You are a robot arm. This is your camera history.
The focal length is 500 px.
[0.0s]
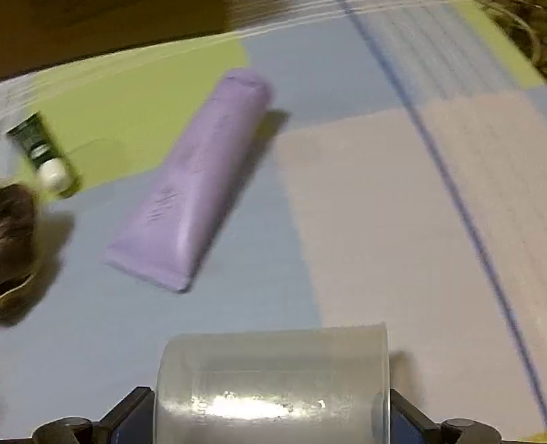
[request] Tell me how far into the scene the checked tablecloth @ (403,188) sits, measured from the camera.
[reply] 22.7 cm.
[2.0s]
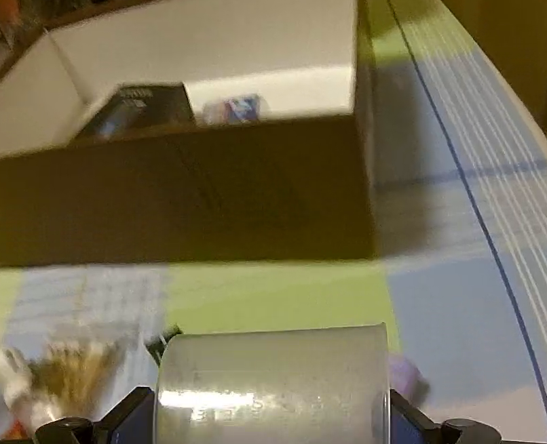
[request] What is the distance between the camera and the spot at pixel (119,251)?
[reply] 35.9 cm.
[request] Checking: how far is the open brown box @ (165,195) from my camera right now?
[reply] 30.4 cm.
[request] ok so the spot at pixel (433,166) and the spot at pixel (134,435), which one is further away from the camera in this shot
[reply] The spot at pixel (433,166).
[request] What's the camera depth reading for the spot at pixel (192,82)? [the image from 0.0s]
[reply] 29.2 cm.
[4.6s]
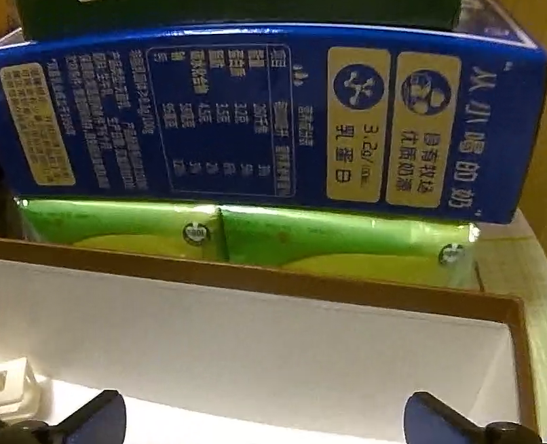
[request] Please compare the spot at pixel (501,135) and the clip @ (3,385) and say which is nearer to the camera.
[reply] The spot at pixel (501,135).
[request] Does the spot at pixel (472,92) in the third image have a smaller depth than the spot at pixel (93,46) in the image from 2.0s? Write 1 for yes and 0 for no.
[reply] 1
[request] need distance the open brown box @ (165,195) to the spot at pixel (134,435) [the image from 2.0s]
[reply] 20.5 cm.
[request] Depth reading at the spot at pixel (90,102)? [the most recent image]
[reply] 22.9 cm.
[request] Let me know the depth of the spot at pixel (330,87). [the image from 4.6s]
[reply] 20.6 cm.
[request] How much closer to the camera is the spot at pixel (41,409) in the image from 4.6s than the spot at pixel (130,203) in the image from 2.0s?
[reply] 5.2 cm.
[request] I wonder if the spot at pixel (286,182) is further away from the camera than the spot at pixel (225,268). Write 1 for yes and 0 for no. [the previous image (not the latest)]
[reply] 0
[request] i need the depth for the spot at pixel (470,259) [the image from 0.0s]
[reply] 20.3 cm.
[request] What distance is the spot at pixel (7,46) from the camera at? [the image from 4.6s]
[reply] 22.3 cm.
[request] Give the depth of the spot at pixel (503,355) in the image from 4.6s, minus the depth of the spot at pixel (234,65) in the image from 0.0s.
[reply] -12.6 cm.
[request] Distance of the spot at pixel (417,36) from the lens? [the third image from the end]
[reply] 29.4 cm.
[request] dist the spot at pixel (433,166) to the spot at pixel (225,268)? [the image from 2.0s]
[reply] 17.3 cm.
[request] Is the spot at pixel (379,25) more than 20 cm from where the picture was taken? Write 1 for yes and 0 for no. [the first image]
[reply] 1
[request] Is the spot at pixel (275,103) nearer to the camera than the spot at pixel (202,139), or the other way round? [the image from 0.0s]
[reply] The spot at pixel (202,139).
